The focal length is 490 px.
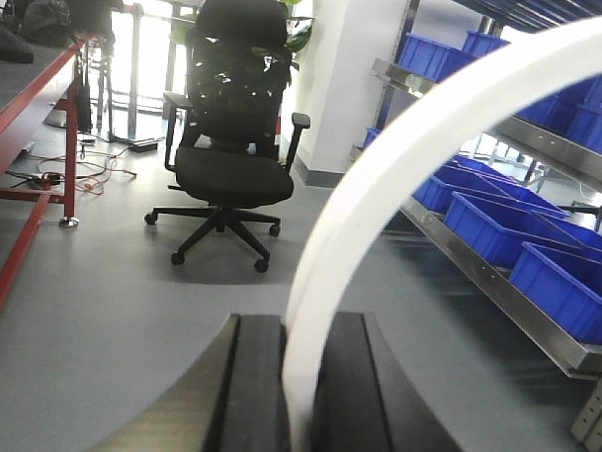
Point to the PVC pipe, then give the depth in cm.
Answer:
(401, 159), 8.2 cm

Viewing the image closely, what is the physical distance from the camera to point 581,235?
2281 mm

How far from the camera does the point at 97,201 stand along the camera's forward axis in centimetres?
237.6

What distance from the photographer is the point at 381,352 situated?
3.75 inches

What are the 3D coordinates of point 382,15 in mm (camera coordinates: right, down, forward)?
(447, -1165, 2677)

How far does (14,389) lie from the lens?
1.367m

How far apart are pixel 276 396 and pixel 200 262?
2068mm

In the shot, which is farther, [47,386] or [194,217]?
[194,217]

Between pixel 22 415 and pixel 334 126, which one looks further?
pixel 334 126

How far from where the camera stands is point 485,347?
6.616 ft

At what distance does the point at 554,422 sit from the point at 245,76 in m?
1.815

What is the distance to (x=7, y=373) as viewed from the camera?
140.8 centimetres

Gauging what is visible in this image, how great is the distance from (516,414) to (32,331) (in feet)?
5.324

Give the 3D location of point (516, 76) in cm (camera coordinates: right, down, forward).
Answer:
(3.5, -2.4, 7.9)

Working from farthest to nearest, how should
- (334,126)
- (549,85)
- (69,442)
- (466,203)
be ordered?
1. (334,126)
2. (466,203)
3. (69,442)
4. (549,85)

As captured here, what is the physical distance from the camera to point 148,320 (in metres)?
1.720

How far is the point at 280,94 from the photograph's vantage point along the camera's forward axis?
7.368 ft

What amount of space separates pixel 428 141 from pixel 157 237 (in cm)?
223.0
